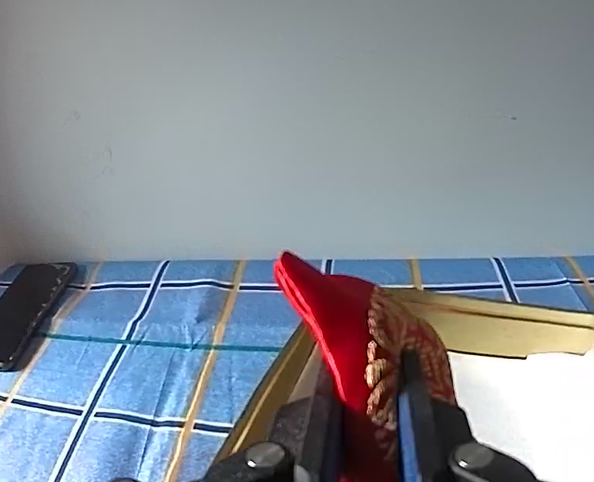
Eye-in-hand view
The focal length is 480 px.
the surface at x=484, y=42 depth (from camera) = 13 inches
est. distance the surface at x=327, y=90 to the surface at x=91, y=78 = 9 inches
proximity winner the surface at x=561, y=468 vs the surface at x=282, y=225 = the surface at x=561, y=468
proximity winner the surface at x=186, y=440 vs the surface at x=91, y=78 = the surface at x=186, y=440
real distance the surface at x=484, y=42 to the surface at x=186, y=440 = 14 inches
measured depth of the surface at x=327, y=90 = 15 inches
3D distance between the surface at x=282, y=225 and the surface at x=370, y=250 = 3 inches
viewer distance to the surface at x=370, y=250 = 17 inches
